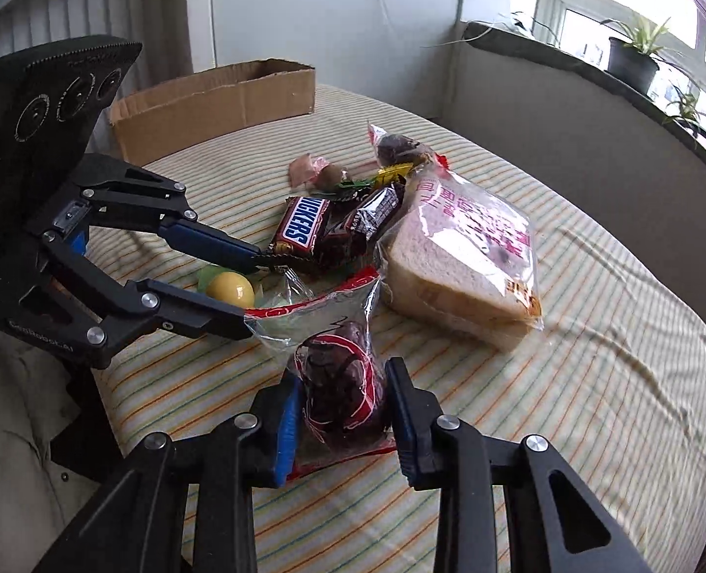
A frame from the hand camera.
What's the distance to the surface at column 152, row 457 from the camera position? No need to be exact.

52 mm

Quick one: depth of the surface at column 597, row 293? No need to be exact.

175 mm

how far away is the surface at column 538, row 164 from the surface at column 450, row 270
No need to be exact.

671 mm

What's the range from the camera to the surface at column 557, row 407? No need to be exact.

120 mm

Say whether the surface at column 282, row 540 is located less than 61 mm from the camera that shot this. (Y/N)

N

